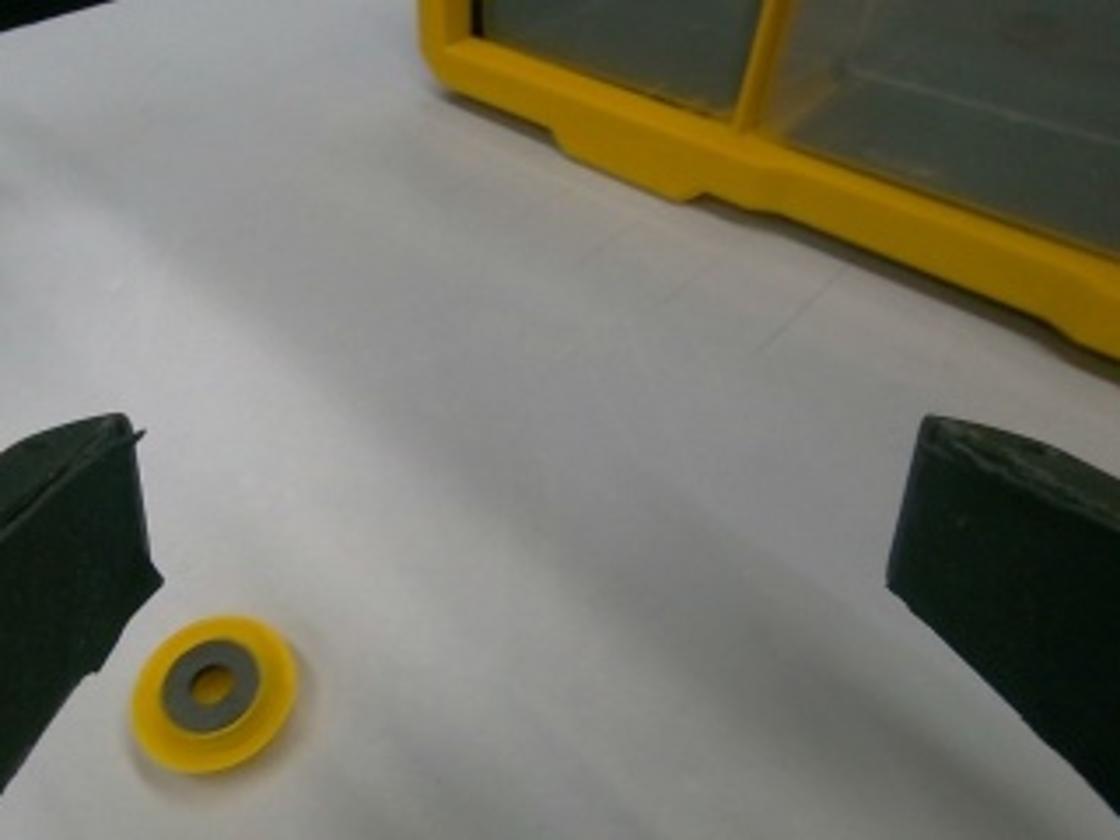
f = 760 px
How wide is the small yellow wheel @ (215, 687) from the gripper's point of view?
Around 2.9 cm
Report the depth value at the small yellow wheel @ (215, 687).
Around 14.1 cm
